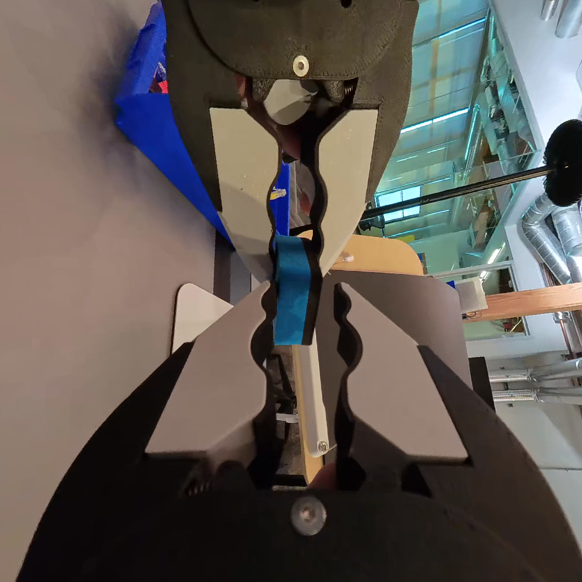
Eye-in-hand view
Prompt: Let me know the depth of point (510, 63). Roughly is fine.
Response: 3.1 m.

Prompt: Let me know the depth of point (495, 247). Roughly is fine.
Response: 4.1 m.

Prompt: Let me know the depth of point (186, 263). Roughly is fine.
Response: 0.4 m.

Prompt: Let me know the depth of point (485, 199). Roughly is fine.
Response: 4.9 m.

